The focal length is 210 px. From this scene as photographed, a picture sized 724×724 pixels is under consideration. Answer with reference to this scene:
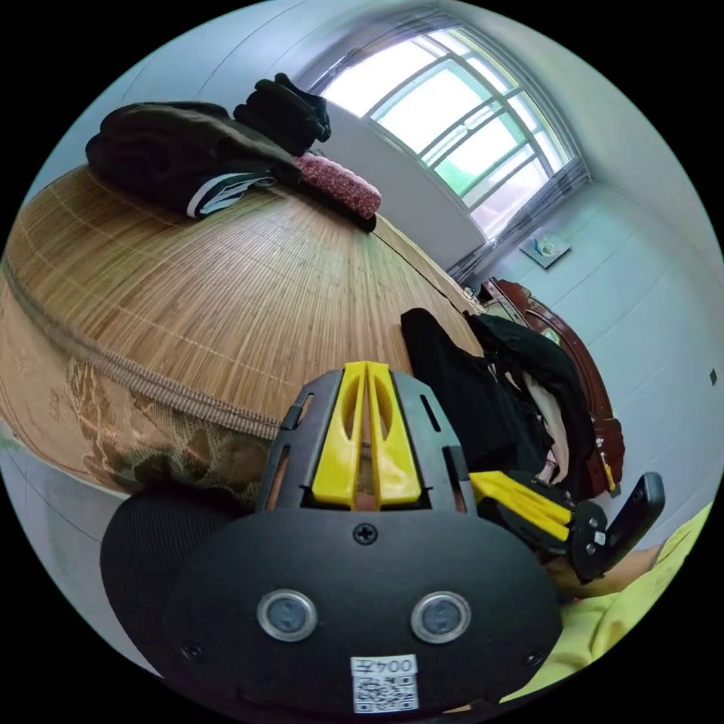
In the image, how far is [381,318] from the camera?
0.38 meters

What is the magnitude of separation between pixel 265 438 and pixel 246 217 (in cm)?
36.9

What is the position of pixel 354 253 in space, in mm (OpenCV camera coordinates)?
(-23, -292, 494)

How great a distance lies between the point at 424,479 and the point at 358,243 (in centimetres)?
65.6

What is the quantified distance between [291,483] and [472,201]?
3326 millimetres

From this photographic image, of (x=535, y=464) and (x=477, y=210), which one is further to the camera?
(x=477, y=210)

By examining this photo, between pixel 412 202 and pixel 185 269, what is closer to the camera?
pixel 185 269

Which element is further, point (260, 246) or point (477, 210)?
point (477, 210)

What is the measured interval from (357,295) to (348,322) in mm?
97

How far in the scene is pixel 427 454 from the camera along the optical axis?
72 millimetres

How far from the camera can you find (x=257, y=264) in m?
0.24

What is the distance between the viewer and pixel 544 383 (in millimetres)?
834

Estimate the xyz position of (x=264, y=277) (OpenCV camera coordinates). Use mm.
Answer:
(-123, -113, 232)

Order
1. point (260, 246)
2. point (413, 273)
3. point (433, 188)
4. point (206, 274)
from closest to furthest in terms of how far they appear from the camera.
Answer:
point (206, 274), point (260, 246), point (413, 273), point (433, 188)

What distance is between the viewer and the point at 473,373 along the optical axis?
19.19 inches

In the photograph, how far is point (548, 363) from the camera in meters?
0.84

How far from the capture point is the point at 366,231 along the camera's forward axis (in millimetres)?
726

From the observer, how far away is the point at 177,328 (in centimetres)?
12.9

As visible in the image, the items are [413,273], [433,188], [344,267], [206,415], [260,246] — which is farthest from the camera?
[433,188]

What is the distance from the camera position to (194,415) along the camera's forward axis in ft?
0.39

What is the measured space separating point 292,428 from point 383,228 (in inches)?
53.40

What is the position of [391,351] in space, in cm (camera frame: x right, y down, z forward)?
(4.2, -2.9, 33.2)

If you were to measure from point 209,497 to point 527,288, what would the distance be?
10.064 feet
